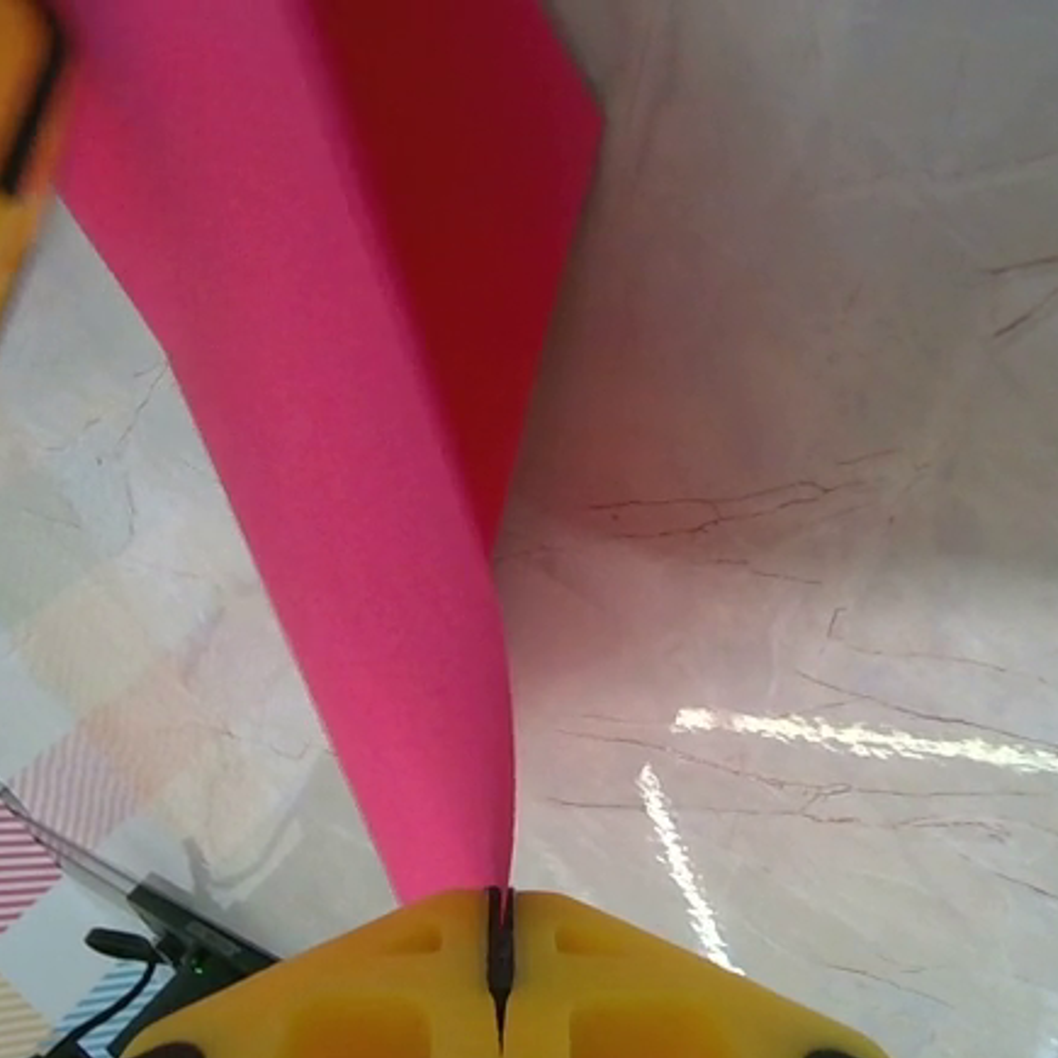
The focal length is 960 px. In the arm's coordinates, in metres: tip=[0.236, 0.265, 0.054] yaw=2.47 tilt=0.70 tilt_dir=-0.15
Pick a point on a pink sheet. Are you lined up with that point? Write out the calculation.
Pink sheet: pixel (327, 193)
Going straight down, the gripper lands at: (719, 656)
Error right in the picture ~ -0.053 m
Error up in the picture ~ 0.047 m
Picture right, in the arm's axes = (cos(yaw), sin(yaw)) = (cos(2.47), sin(2.47)) = (-0.783, 0.622)
Picture up, in the arm's axes = (-sin(yaw), cos(yaw)) = (-0.622, -0.783)
Move = error right * picture right + error up * picture up = -0.053 * (-0.783, 0.622) + 0.047 * (-0.622, -0.783) = (0.012, -0.070) m
Target = tip + move = (0.236, 0.265) + (0.012, -0.070) = (0.248, 0.195) m
Distance to move = sqrt(0.012**2 + (-0.070)**2) = 0.071 m
Lined up (within 0.02 m)? 0.071 >= 0.02, so no
